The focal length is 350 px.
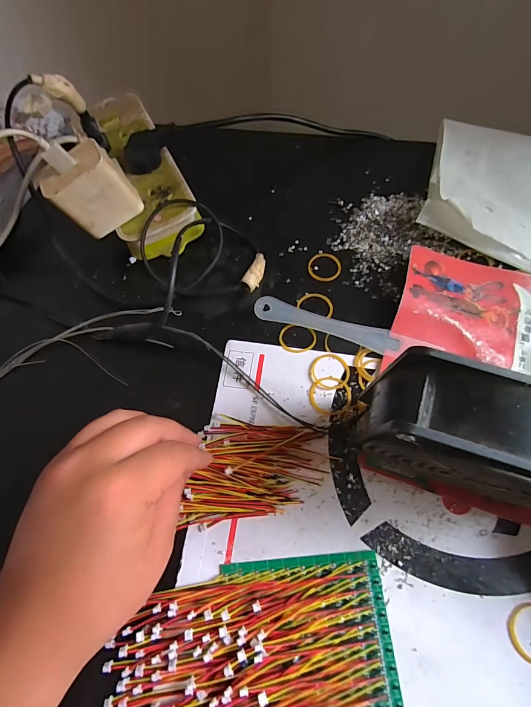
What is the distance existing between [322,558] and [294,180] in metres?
0.340

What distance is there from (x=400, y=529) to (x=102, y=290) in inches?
12.01

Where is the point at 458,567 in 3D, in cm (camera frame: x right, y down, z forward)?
(12.4, 13.8, 22.5)

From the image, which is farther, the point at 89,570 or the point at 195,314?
the point at 195,314

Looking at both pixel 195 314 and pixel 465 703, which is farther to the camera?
pixel 195 314

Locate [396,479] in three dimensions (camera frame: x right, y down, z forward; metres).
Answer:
(0.093, 0.090, 0.249)

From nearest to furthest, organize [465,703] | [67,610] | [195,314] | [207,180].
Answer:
[67,610], [465,703], [195,314], [207,180]

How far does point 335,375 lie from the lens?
0.276m

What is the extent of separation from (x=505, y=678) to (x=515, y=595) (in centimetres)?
4.4

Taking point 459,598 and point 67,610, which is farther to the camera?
point 459,598

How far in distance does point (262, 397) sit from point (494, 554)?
0.185 metres

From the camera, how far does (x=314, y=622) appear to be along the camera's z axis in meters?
0.212

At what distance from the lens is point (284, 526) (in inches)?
9.34

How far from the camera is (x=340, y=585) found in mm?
220

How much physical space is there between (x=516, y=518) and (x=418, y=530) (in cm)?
7.0

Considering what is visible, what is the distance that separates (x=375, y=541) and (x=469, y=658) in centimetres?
7.9

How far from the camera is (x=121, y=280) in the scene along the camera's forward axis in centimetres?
32.2

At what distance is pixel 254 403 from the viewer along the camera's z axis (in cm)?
27.1

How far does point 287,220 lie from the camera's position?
34.4cm

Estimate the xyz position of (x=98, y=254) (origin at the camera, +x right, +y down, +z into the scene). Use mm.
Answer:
(-152, -90, 318)

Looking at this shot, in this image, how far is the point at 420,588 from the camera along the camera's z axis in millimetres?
221

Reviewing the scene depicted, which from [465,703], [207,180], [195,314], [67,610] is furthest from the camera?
[207,180]

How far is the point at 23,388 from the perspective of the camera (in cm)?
33.6
